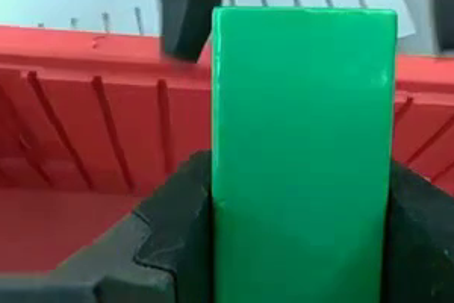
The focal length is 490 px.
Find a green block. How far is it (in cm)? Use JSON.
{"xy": [303, 59], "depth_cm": 8.0}
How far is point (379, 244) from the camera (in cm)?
8.4
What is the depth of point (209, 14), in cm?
10.7
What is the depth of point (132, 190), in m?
0.38
